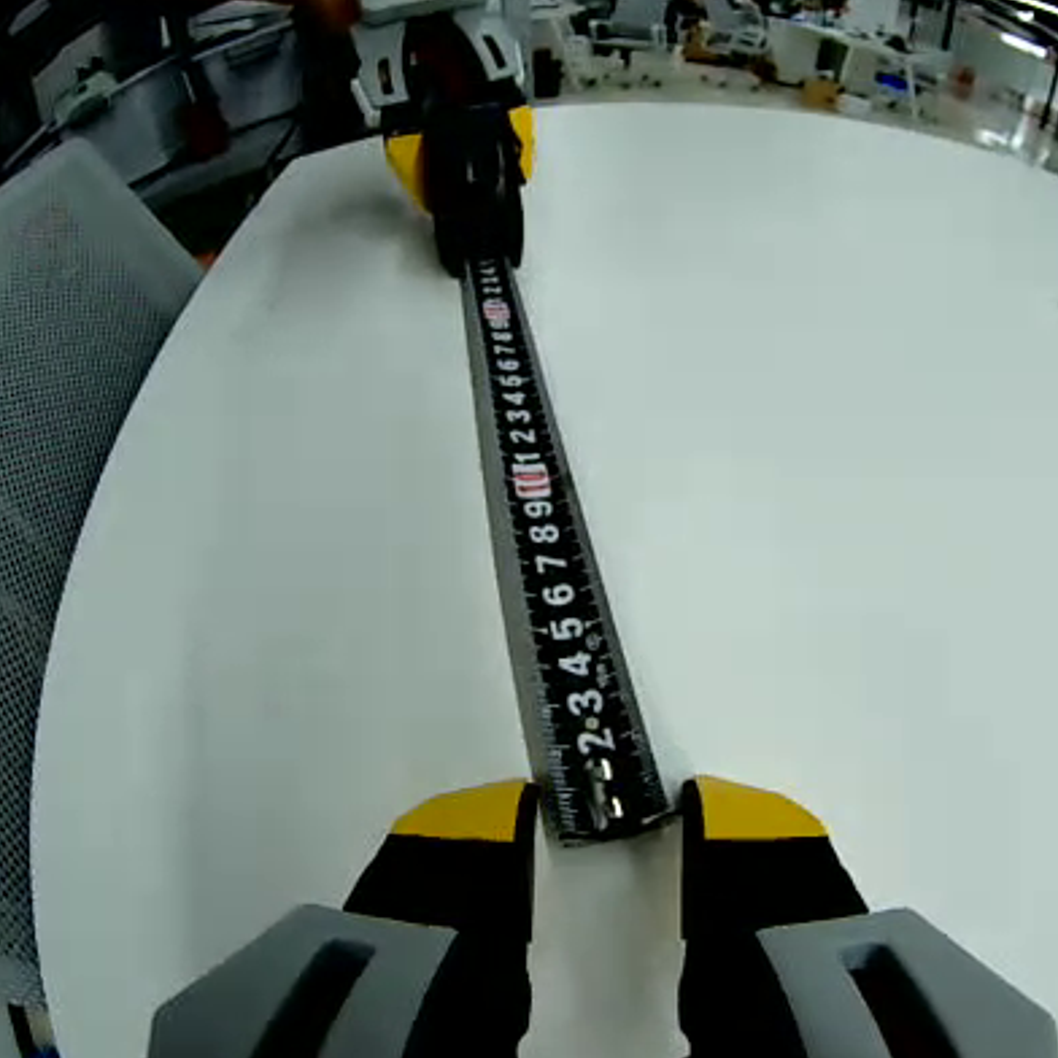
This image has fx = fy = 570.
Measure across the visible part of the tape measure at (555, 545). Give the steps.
Actual size ≈ 2.7 cm
Opposite edges: (497, 563), (588, 536)
Size in the image = √((588 - 497)² + (563 - 536)²) = 95 px
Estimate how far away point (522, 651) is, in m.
0.14
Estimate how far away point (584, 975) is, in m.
0.10
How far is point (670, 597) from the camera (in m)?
0.16
